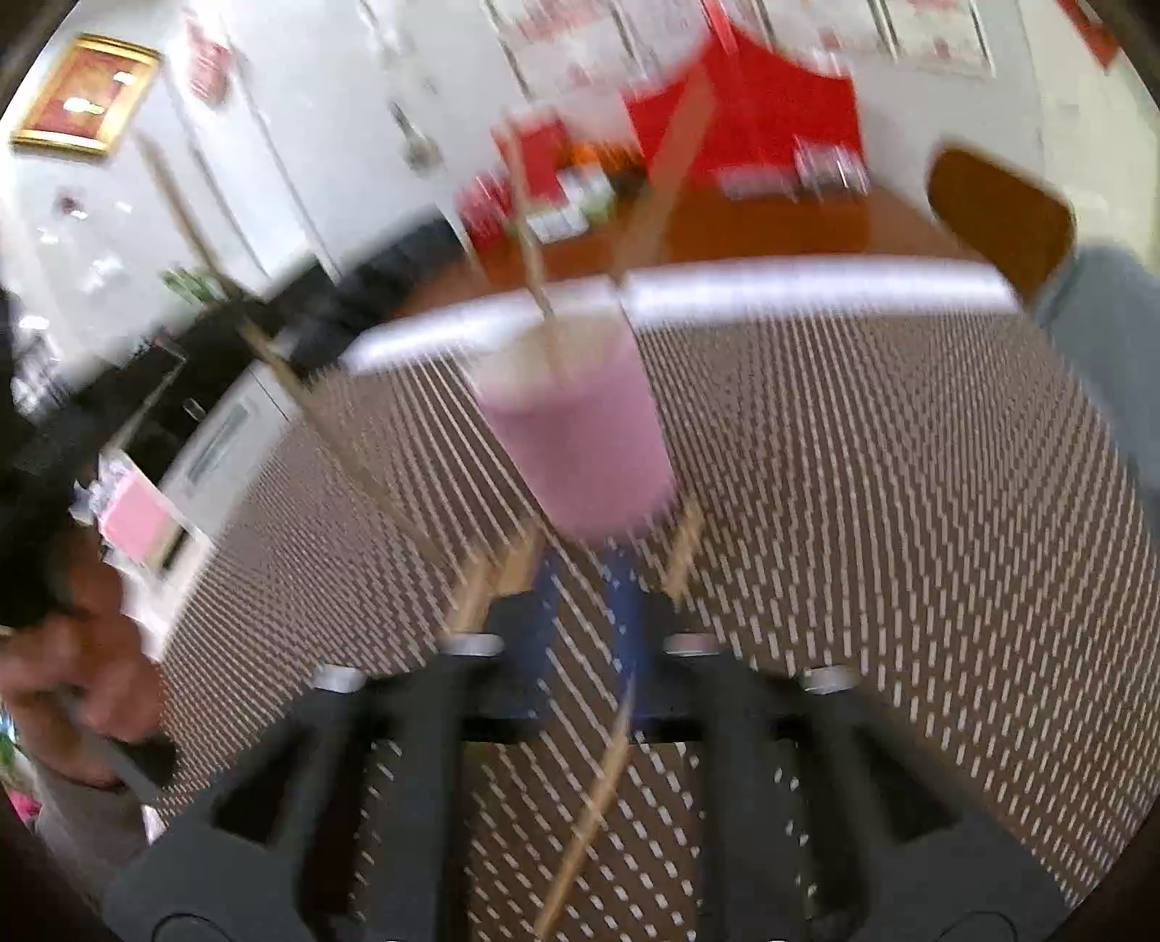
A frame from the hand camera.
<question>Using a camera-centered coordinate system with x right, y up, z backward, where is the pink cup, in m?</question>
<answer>(-0.006, 0.020, -0.177)</answer>
